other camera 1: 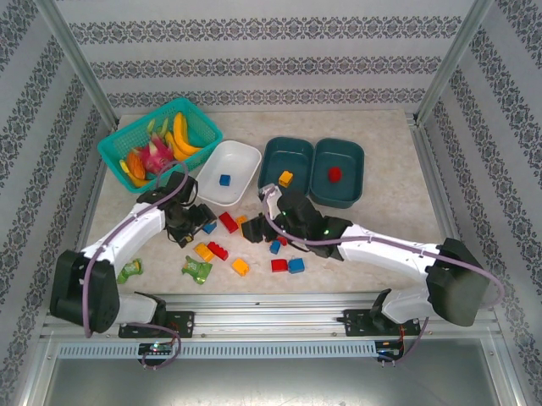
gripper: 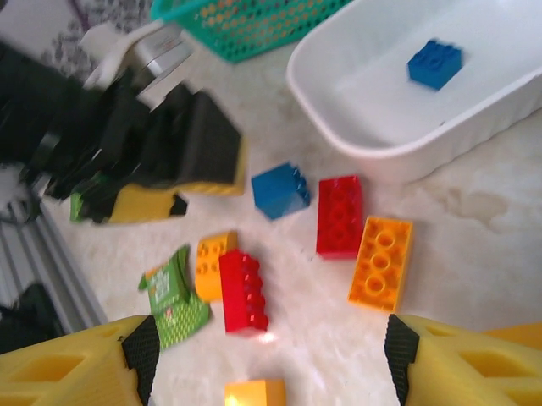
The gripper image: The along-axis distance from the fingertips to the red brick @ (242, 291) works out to 130 mm.
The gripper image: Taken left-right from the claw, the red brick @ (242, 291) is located 22 mm left.
